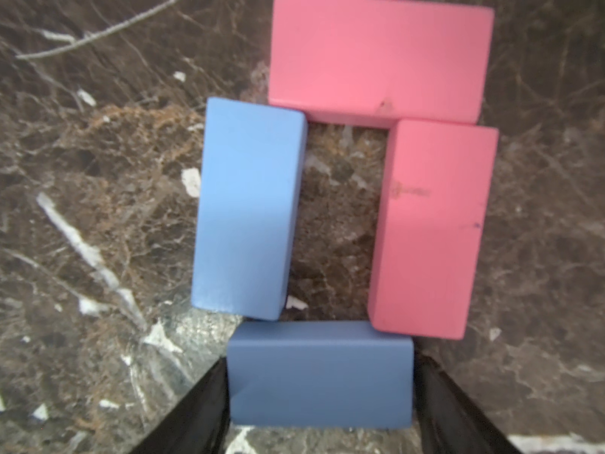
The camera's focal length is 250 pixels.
From the lens, the spot at (500, 163) is about 83mm away.
The estimated depth of the spot at (309, 380) from the camera is 80mm.
From the spot at (286, 148) to the spot at (555, 133) it is 91mm.
From the lens, the spot at (568, 111) is about 78mm away.
The distance from the spot at (568, 111) to the spot at (500, 163) is 27mm.
Relative to the camera, the spot at (506, 46) sits at a depth of 78mm.
